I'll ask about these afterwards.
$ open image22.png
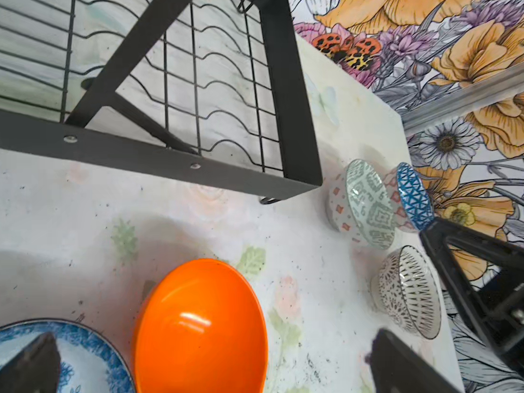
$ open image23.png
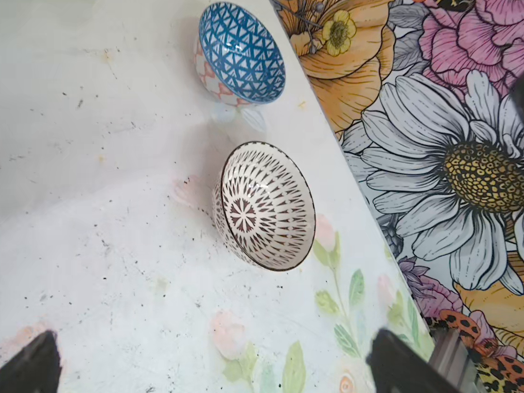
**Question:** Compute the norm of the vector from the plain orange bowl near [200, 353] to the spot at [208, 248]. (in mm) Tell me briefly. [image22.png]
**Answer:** Estimated: 87mm.

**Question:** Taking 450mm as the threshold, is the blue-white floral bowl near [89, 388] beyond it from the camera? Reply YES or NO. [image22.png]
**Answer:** NO

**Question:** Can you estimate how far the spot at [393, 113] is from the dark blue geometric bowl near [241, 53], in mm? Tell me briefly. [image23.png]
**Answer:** Somewhere around 275mm.

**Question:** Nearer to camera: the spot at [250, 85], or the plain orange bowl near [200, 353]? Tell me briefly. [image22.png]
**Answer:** The plain orange bowl near [200, 353] sits closer.

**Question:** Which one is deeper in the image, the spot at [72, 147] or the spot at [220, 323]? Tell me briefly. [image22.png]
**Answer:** Probably the spot at [220, 323].

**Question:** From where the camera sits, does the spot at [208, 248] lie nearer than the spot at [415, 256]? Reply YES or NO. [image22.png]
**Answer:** YES

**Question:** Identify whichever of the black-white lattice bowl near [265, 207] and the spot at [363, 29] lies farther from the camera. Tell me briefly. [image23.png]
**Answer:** The spot at [363, 29] is further.

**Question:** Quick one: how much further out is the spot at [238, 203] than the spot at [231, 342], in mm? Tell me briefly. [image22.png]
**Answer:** 85mm behind.

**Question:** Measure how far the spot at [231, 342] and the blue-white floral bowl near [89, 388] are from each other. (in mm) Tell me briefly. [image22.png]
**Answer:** Around 113mm, point to point.

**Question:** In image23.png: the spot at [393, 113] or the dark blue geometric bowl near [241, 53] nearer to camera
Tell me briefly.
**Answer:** Pretty sure it's the dark blue geometric bowl near [241, 53].

